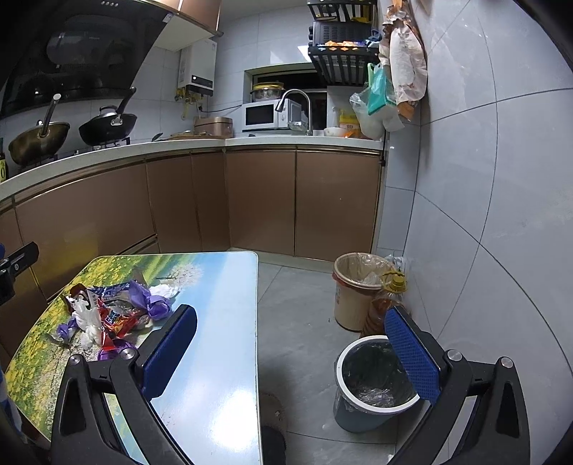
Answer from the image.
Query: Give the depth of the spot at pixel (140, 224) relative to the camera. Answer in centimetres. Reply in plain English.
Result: In camera coordinates, the spot at pixel (140, 224) has a depth of 72.7 cm.
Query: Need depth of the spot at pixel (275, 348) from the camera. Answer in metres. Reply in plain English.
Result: The spot at pixel (275, 348) lies at roughly 0.823 m from the camera.
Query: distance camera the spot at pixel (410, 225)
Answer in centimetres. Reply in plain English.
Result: The z-distance from the camera to the spot at pixel (410, 225) is 90.4 cm.
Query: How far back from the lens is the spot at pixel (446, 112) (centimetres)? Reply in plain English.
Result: The camera is separated from the spot at pixel (446, 112) by 45.6 cm.
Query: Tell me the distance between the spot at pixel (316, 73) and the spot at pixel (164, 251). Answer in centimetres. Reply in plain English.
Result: Measured in 3D, the distance from the spot at pixel (316, 73) to the spot at pixel (164, 251) is 186.7 cm.
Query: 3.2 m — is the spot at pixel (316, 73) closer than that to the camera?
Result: Yes.
